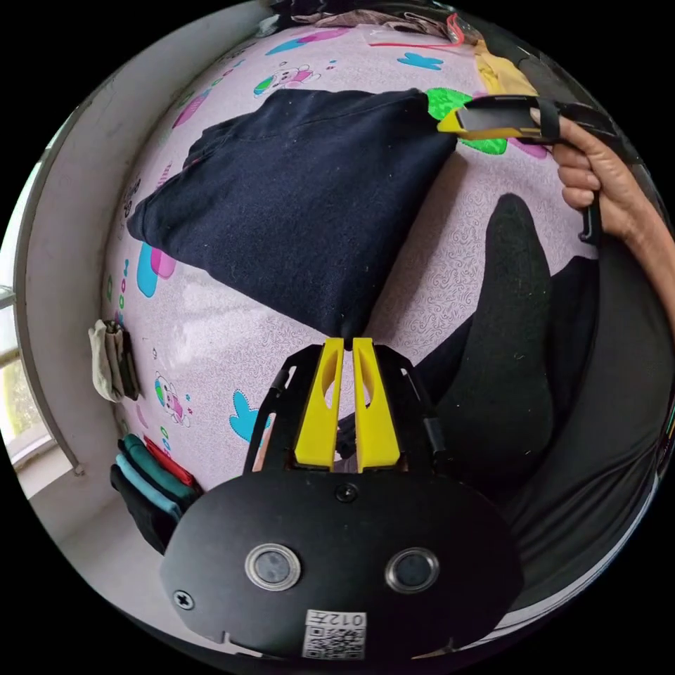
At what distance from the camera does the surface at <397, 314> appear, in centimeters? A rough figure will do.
20 cm

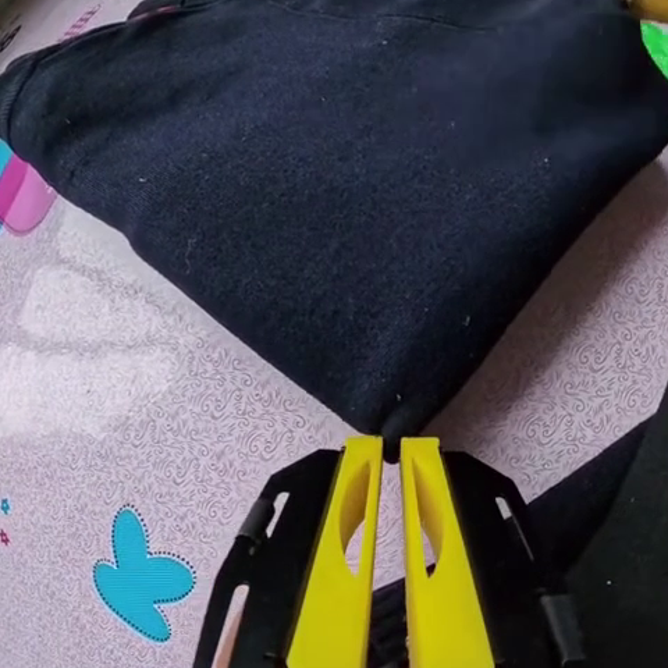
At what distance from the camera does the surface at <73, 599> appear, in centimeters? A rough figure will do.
24 cm

